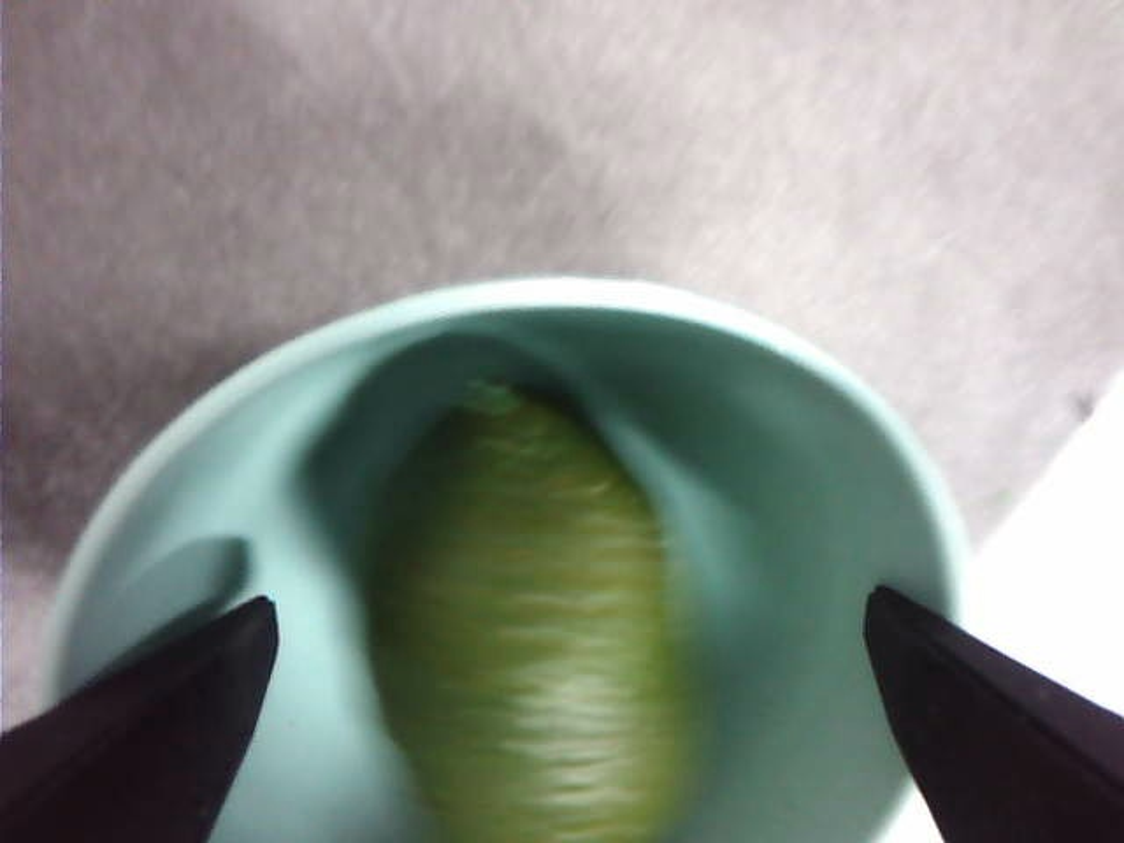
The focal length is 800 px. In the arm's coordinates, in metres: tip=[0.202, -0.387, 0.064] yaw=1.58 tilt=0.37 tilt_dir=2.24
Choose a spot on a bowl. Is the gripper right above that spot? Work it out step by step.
Bowl: pixel (798, 499)
Where the gripper would land: (581, 614)
Gap right in the image ≈ 0.046 m
Gap up in the image ≈ 0.012 m
Image right, in the arm's axes = (cos(yaw), sin(yaw)) = (cos(1.58), sin(1.58)) = (-0.009, 1.000)
Image up, in the arm's axes = (-sin(yaw), cos(yaw)) = (-1.000, -0.009)
Move = gap right · image right + gap up · image up = 0.046 · (-0.009, 1.000) + 0.012 · (-1.000, -0.009) = (-0.012, 0.046) m
Goal = tip + move = (0.202, -0.387) + (-0.012, 0.046) = (0.190, -0.341) m
Length of the move = √((-0.012)² + 0.046²) = 0.048 m
Lined up (within 0.02 m)? 0.048 ≥ 0.02, so no
